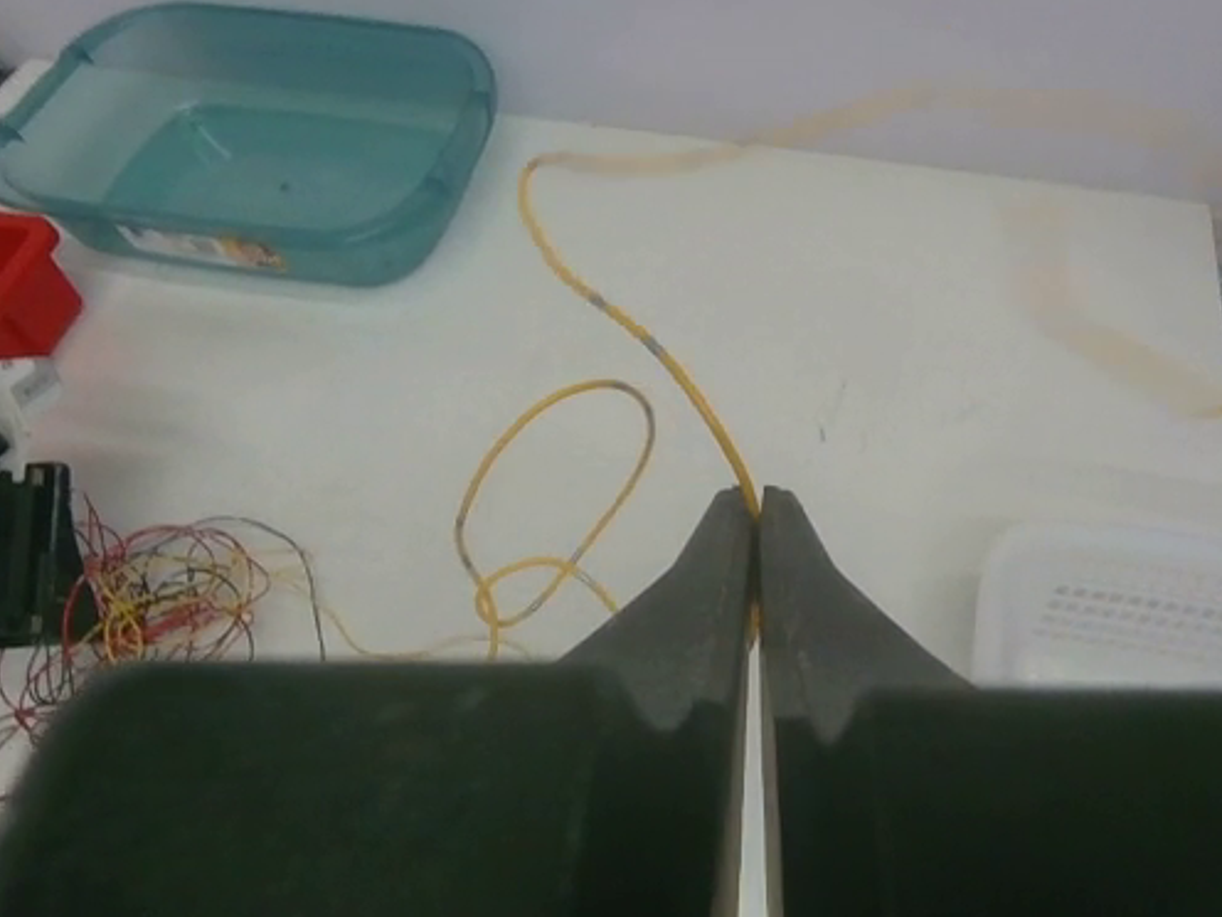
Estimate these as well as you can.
Prompt: The teal bin near (x=242, y=139), length end to end?
[1] 27.0 inches [2] 14.9 inches [3] 89.5 inches [4] 49.2 inches
Response: 2

